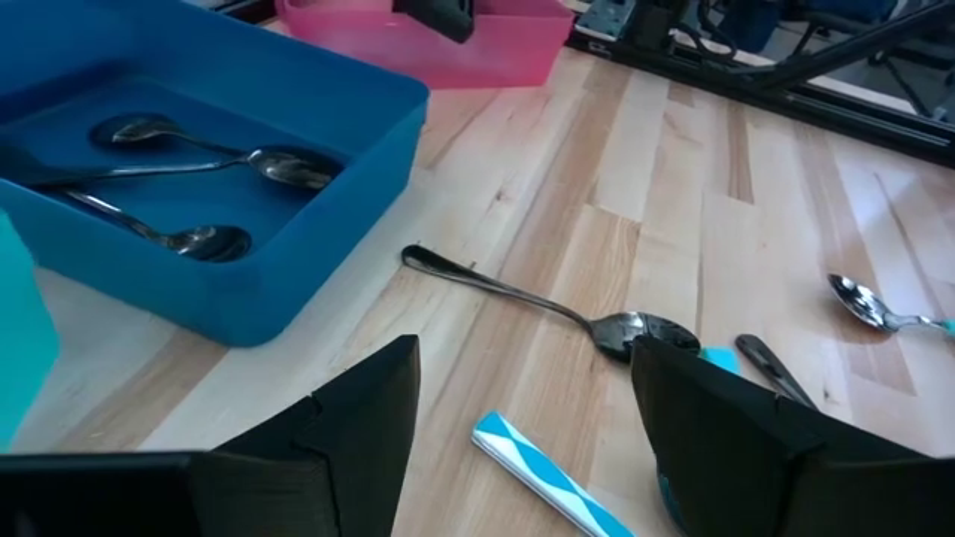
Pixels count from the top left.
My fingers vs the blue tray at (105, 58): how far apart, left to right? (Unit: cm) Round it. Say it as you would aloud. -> left twenty-eight centimetres
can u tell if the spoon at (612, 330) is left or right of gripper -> right
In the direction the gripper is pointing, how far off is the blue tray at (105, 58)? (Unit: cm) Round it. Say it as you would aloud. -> twenty-eight centimetres
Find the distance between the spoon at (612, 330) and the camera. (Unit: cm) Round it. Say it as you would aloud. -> twenty-six centimetres
